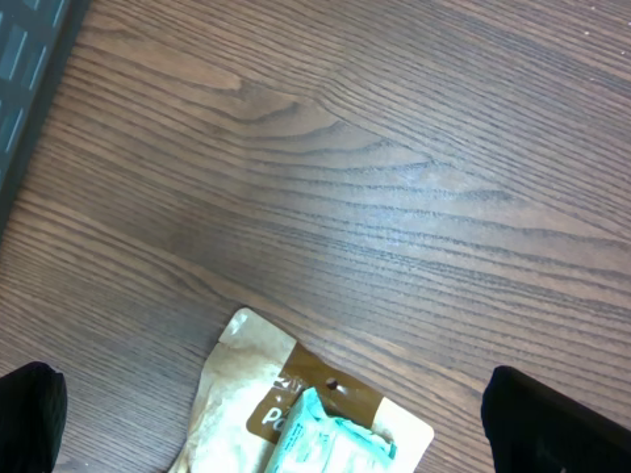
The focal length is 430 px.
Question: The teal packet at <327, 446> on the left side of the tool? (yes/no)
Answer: No.

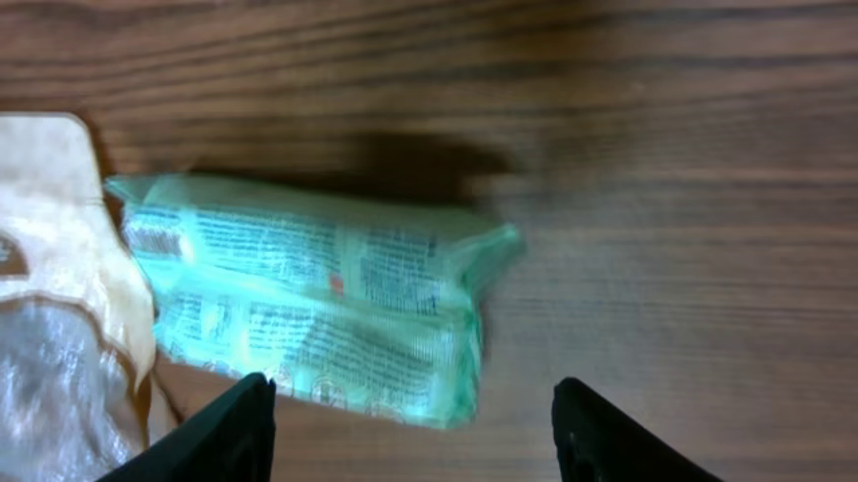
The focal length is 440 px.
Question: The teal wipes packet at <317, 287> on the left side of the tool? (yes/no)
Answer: Yes.

